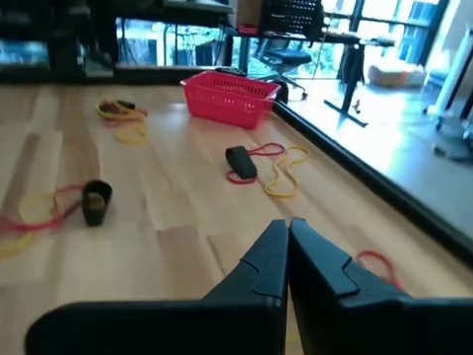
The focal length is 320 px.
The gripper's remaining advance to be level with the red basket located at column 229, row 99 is 44.2 cm.
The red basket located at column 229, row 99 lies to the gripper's left.
